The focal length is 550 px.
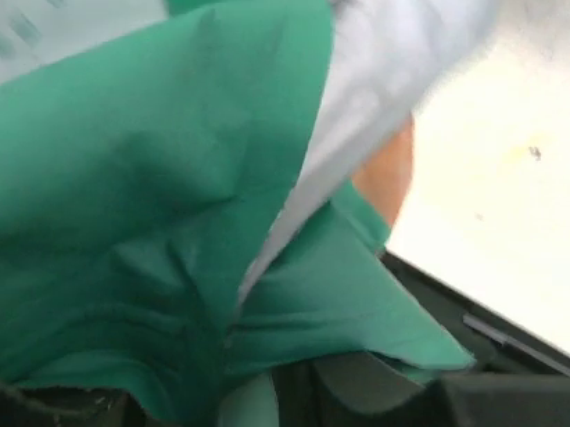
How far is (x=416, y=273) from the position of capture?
14.57 inches

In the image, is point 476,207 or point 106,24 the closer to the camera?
point 106,24

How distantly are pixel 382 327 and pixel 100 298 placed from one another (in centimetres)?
4.8

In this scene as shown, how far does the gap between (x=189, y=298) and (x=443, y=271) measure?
0.299m

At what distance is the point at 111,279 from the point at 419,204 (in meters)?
0.277

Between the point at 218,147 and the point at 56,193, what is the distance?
24 millimetres

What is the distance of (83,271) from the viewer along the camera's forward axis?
3.14 inches

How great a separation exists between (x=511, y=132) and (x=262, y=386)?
23.6 centimetres

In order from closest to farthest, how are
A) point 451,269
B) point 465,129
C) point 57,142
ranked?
1. point 57,142
2. point 465,129
3. point 451,269

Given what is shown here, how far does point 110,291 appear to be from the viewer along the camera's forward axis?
8.3 cm

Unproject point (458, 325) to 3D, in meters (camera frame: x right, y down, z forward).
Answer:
(0.117, 0.076, 0.380)

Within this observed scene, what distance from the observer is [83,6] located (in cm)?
8.3

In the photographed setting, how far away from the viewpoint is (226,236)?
0.084m

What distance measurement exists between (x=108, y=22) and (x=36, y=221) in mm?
34

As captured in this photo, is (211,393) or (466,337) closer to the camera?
(211,393)

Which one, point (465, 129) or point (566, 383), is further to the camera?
point (465, 129)

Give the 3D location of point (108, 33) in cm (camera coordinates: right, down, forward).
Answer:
(-2.8, -2.9, 8.5)

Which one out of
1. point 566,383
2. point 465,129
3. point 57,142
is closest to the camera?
point 566,383

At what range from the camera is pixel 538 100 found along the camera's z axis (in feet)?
0.912

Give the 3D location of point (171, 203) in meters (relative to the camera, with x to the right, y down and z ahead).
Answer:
(-0.017, -0.002, 0.080)

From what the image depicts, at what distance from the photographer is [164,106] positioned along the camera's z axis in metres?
0.074

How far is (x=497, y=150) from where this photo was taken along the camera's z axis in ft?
0.984

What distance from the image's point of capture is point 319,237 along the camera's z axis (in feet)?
0.312
